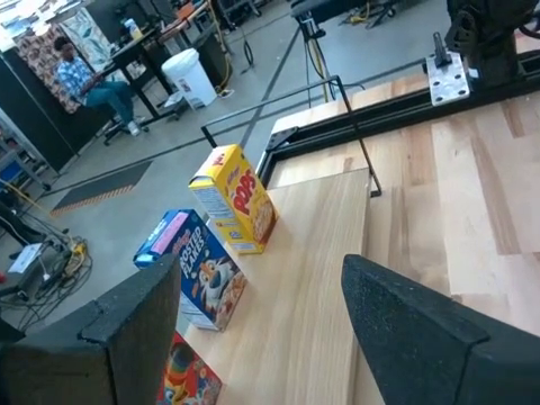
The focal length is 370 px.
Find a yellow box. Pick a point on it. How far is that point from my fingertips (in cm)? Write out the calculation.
Where the fingertips would meet: at (263, 269), depth ~ 11.0 cm
Yellow box: at (224, 185), depth ~ 41.5 cm
Forward = object depth - fingertip depth = 41.5 - 11.0 = 30.5 cm
Right of the fingertips ~ -1.6 cm
Down from the fingertips ~ -4.3 cm
Distance = sqrt(forward**2 + right**2 + down**2) = sqrt(30.5**2 + (-1.6)**2 + (-4.3)**2) = 30.8 cm
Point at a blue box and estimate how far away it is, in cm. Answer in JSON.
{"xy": [182, 236], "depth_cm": 36.6}
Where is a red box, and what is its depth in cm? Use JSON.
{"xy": [192, 383], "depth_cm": 31.2}
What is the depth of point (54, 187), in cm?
493.7
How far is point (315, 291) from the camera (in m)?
0.375
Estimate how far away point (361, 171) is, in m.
0.481
